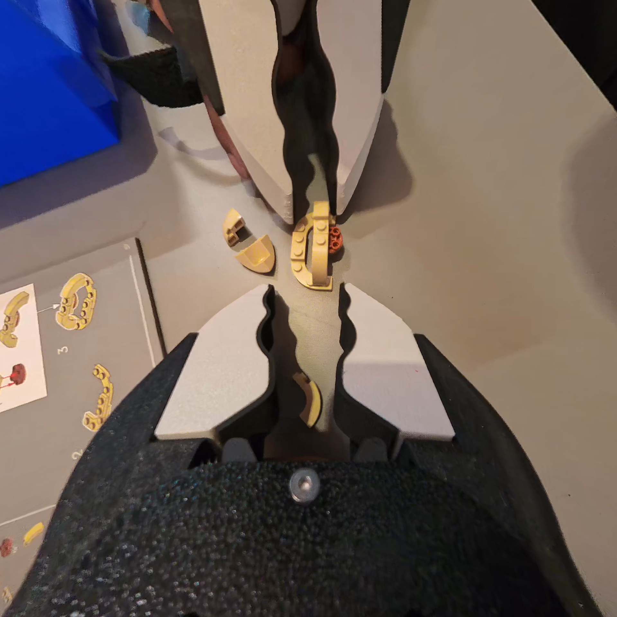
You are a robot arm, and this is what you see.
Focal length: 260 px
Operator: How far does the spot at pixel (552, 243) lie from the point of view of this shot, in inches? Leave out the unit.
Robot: 5.7
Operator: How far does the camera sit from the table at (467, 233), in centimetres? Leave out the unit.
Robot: 14.8
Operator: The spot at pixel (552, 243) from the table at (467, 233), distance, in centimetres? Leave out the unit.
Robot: 4.5
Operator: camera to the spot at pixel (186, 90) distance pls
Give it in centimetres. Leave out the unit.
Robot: 13.4
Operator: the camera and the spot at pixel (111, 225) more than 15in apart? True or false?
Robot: False
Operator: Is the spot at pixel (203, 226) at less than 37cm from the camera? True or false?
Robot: True
